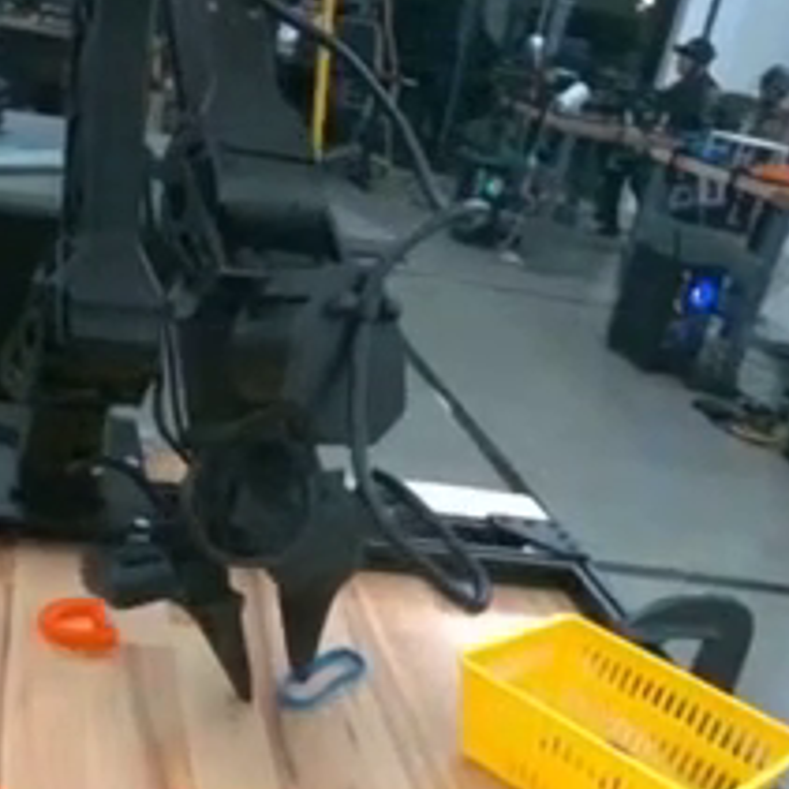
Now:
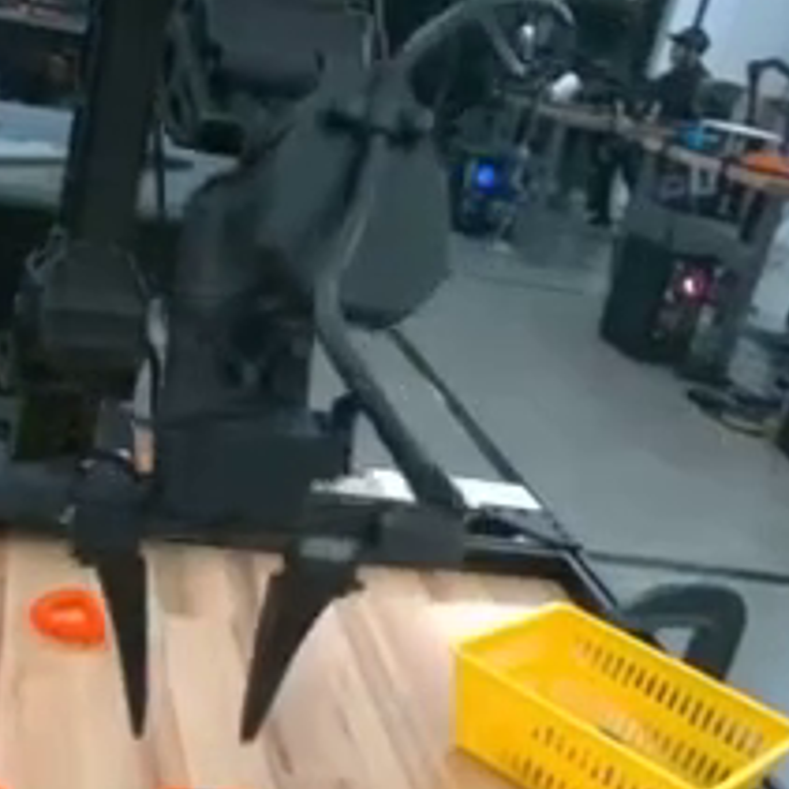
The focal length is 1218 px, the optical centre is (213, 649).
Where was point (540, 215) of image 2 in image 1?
[548, 224]
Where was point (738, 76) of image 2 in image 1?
[746, 87]
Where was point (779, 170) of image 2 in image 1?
[787, 180]
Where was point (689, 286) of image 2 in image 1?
[697, 296]
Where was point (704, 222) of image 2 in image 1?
[713, 232]
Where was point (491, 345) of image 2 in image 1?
[499, 355]
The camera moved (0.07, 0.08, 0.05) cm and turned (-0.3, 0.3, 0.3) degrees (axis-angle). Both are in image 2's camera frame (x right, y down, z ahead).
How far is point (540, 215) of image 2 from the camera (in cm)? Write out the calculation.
In image 1: (548, 224)
Lens distortion: small
With the camera's turn undone = (548, 224) rotated by (0.3, -0.3, -0.3) degrees = (540, 216)
Disparity in y = 216 − 215 = 1 px, too small to triangulate
Depth by eye ≈ 606.0 cm
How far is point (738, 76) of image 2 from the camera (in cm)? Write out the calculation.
In image 1: (746, 87)
Lens distortion: small
With the camera's turn undone = (746, 87) rotated by (0.3, -0.3, -0.3) degrees = (737, 78)
Disparity in y = 78 − 76 = 2 px, too small to triangulate
Depth by eye ≈ 491.0 cm
